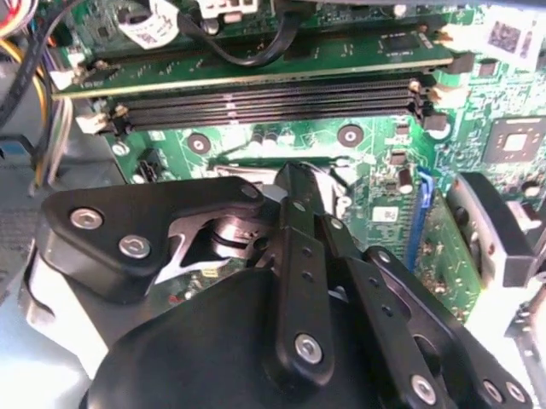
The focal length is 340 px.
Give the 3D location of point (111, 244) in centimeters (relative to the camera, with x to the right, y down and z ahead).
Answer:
(-3.3, 0.9, 6.9)

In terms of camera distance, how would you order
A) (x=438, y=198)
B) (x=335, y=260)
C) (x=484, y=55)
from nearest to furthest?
(x=335, y=260) → (x=484, y=55) → (x=438, y=198)

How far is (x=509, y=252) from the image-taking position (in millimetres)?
108

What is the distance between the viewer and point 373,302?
84 mm

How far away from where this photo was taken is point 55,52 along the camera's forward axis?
14.5 centimetres

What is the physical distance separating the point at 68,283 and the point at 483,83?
159 mm

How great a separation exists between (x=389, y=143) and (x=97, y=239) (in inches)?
5.30

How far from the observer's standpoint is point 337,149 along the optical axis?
166 mm

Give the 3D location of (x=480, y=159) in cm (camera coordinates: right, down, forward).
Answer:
(10.0, -2.0, 16.0)

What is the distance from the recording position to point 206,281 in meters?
0.252

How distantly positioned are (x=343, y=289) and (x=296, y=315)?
0.031 meters

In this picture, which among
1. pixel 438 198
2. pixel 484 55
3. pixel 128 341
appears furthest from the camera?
pixel 438 198

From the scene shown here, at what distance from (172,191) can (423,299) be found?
0.269 feet

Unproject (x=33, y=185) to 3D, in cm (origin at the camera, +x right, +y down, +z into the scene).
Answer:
(-13.3, -1.0, 18.6)

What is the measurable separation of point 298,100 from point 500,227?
91mm

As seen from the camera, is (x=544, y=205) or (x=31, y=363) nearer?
(x=31, y=363)

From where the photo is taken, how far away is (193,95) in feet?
0.492

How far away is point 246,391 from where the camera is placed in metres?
0.058

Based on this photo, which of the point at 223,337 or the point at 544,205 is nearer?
the point at 223,337

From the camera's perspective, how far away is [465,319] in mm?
126

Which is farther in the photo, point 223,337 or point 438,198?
point 438,198

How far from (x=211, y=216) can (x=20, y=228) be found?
4.84 inches

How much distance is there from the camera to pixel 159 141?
6.94 inches
